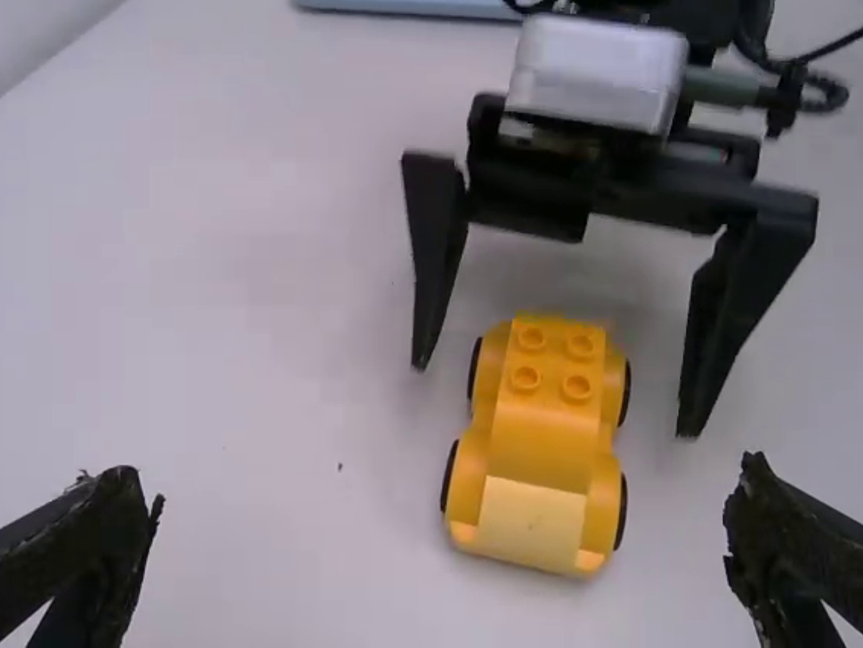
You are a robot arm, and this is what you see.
The span of the yellow car at (540, 427) from edge to edge is 2.0 inches.
At full length, the yellow car at (540, 427) measures close to 3.3 inches.
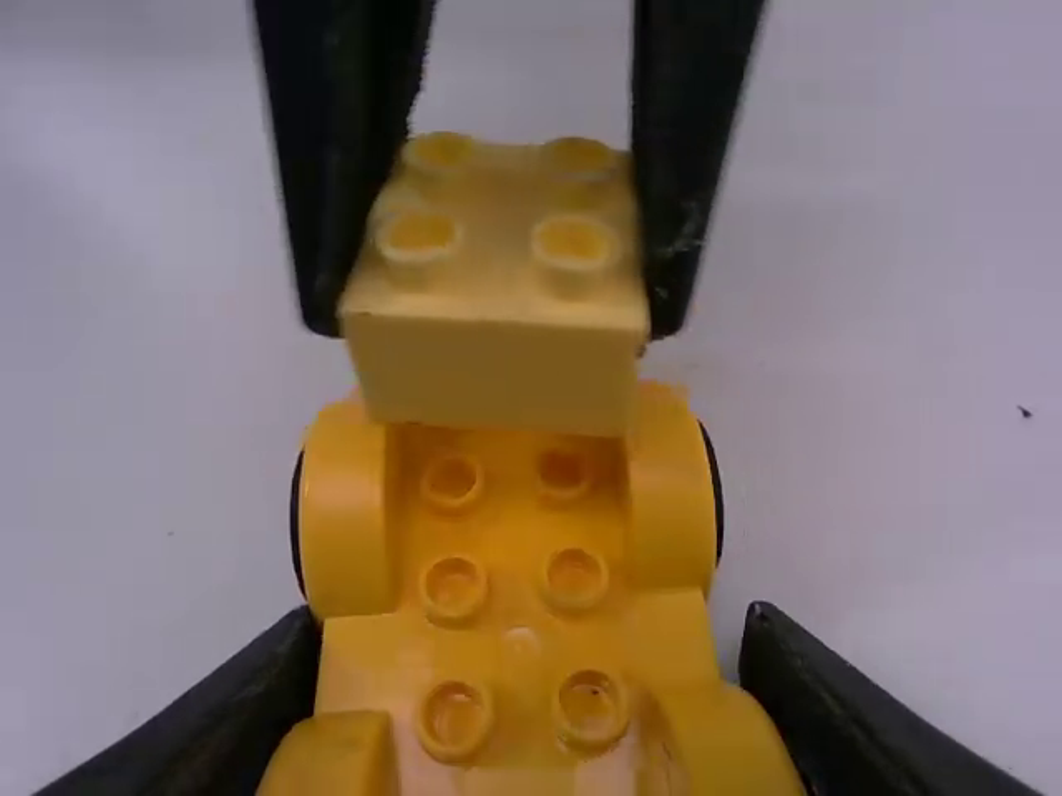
The span of the block at (496, 359) from edge to edge is 1.2 inches.
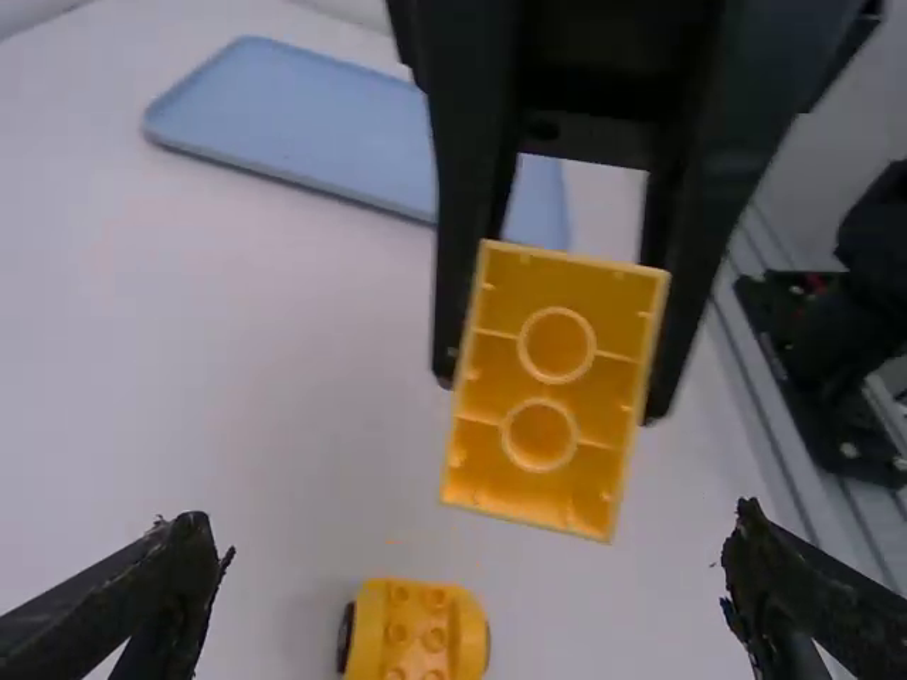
The span of the yellow brick at (553, 390) from edge to edge is 1.3 inches.
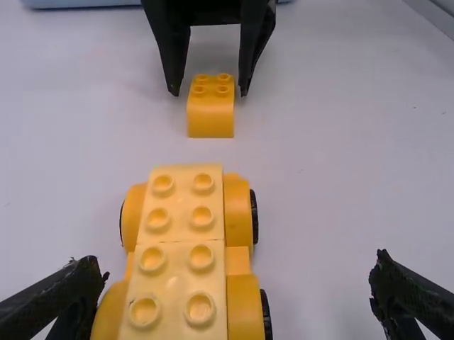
The span of the small block at (211, 112) from edge to edge is 1.2 inches.
